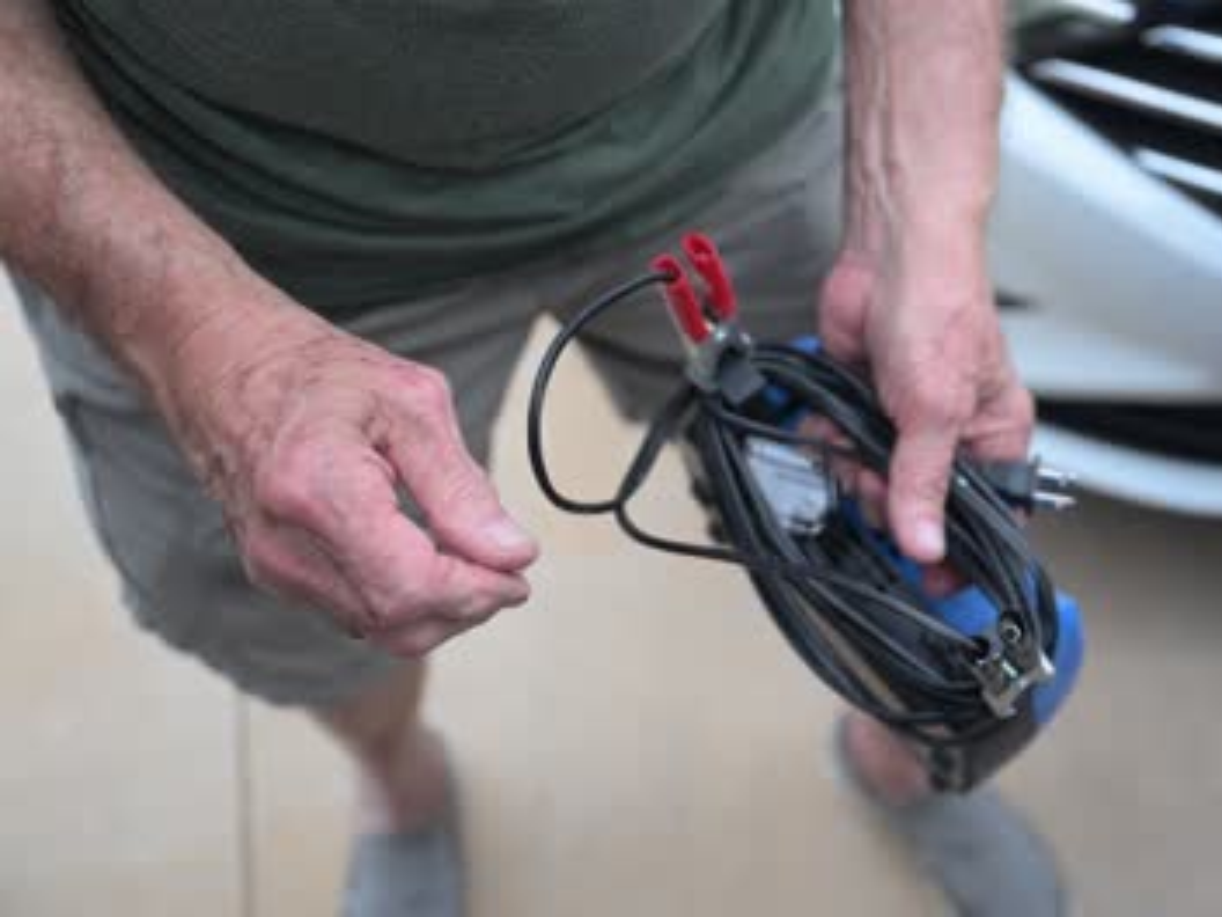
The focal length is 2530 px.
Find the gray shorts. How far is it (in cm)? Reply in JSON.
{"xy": [470, 356], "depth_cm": 136.8}
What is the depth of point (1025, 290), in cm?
160.3
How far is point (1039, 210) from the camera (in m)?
1.56
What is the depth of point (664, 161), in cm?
130.2
